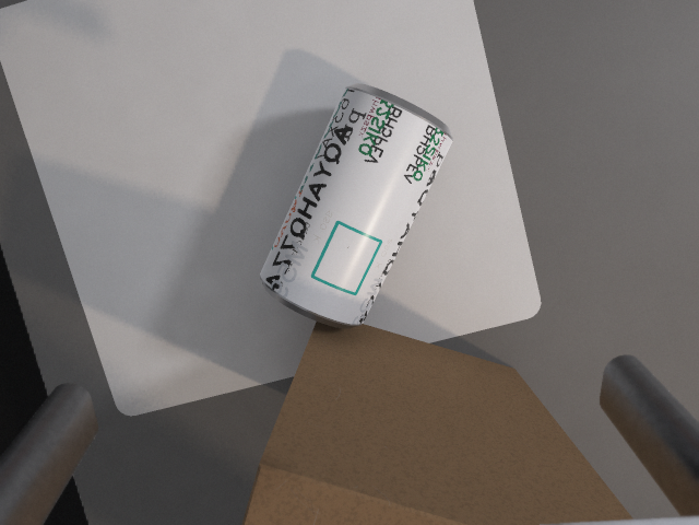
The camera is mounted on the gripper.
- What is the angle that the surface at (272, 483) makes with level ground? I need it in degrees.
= 0
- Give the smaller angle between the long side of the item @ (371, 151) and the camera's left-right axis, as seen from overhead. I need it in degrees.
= 65
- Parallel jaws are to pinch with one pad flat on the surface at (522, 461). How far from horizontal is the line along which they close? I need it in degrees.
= 0
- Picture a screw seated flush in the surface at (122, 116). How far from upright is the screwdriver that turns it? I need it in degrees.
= 0
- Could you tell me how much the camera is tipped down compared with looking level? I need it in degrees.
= 82
